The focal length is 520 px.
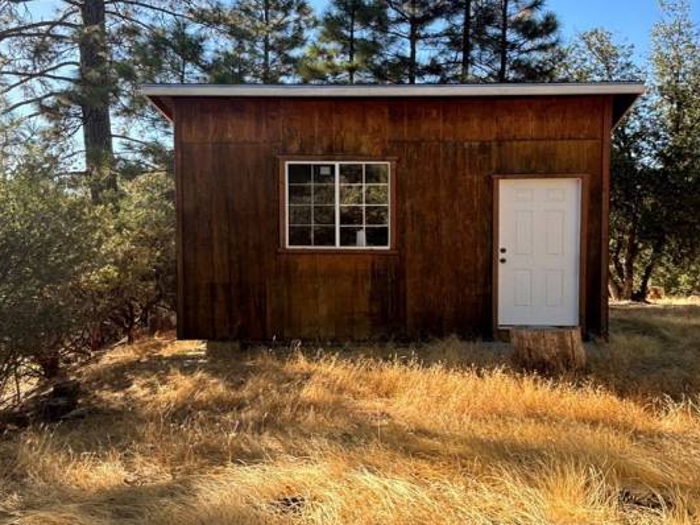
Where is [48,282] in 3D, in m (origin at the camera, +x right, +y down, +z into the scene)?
(-2.83, 0.19, 5.12)

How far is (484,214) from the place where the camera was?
645 centimetres

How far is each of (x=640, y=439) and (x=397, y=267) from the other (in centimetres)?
367

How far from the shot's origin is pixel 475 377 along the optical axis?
4.70 meters

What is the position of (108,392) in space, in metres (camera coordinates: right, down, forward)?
(-2.50, 1.35, 5.65)

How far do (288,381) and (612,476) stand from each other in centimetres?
318

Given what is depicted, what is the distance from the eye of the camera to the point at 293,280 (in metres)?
6.78

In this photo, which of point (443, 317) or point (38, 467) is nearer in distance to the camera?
point (38, 467)

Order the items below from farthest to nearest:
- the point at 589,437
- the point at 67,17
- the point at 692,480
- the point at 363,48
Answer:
the point at 363,48 > the point at 67,17 > the point at 589,437 > the point at 692,480

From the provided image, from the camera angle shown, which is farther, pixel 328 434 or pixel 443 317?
pixel 443 317

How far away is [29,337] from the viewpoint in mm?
4945

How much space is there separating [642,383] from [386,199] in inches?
139

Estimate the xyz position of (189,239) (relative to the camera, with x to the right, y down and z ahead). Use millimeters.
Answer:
(-2052, -306, 6820)

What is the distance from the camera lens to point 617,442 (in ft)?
10.6

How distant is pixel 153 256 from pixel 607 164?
672 cm

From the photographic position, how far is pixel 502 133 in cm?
631

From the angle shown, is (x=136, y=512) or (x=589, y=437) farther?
(x=589, y=437)

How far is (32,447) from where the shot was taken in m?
3.95

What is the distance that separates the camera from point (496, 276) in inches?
255

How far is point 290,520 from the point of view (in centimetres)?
255

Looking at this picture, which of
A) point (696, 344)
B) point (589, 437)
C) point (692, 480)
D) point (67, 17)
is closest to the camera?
point (692, 480)

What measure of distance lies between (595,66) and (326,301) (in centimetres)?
1324

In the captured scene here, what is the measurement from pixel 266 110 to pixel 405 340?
3.44 m
